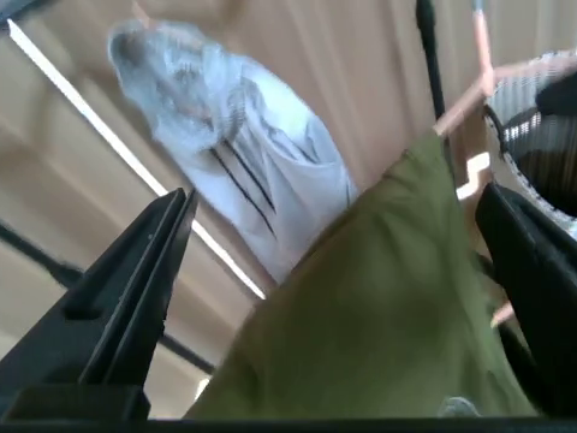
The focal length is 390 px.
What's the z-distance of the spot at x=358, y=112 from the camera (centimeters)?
92.3 cm
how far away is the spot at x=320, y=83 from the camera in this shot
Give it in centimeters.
83.8 cm
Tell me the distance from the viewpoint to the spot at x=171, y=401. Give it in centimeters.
117.7 cm
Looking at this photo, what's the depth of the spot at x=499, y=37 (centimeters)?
103.5 cm
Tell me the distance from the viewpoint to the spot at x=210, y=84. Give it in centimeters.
42.0 cm
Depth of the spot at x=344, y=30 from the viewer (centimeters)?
79.4 cm
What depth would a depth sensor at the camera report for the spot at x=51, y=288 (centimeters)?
80.3 cm
